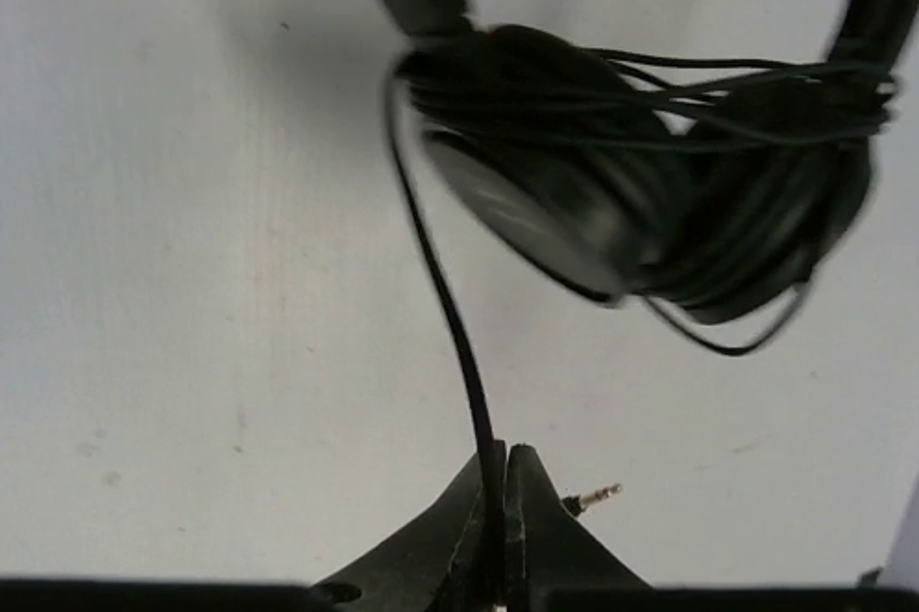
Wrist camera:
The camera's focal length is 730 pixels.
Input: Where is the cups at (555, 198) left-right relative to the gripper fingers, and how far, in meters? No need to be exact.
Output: right: 0.01 m
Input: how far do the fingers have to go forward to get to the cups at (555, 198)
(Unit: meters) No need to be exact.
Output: ~0.06 m
